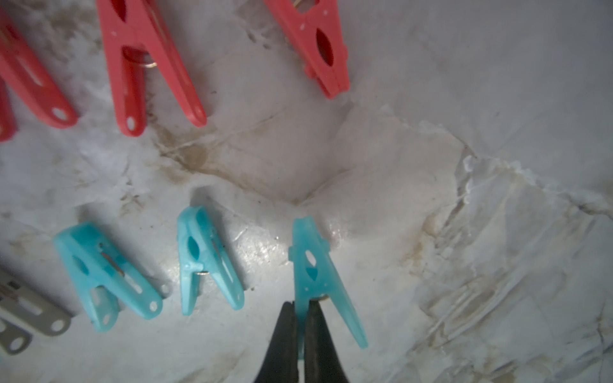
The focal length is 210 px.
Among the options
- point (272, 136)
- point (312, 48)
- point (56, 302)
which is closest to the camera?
point (312, 48)

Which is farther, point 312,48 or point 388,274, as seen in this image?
point 388,274

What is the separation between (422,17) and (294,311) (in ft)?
0.396

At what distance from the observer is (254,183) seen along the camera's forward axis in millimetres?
103

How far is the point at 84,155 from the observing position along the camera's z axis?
9.4 cm

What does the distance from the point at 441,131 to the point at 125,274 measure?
16.9cm

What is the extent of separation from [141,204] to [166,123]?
0.039 m

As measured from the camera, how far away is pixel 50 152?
0.093 m

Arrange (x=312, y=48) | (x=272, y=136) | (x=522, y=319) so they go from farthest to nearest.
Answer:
(x=522, y=319) → (x=272, y=136) → (x=312, y=48)

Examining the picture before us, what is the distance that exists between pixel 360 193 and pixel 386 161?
0.063 feet

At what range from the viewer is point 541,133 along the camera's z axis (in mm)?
104

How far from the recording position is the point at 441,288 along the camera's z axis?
0.132 m

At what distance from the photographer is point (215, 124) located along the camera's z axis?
0.306 ft

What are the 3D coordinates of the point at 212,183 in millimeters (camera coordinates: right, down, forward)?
(-42, -3, 101)

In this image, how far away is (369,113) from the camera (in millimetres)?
96

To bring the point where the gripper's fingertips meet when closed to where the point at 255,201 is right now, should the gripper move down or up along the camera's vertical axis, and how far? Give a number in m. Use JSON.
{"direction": "up", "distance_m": 0.046}

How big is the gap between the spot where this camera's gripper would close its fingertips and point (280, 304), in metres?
0.037

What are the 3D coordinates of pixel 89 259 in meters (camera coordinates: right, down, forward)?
(-0.096, 0.029, 0.097)

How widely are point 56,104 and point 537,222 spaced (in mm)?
234

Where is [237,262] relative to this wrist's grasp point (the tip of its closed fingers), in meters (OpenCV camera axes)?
(-0.036, -0.014, 0.021)

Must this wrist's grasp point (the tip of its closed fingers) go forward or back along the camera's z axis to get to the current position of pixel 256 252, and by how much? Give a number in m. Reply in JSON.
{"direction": "forward", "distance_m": 0.020}

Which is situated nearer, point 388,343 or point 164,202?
point 164,202

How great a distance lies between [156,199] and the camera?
102 millimetres

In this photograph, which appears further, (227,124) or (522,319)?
(522,319)

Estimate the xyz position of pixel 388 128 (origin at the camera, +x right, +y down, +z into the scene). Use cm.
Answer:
(3.9, -2.6, 9.9)

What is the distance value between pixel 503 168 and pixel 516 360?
0.149m

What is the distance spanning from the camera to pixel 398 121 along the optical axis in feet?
0.321
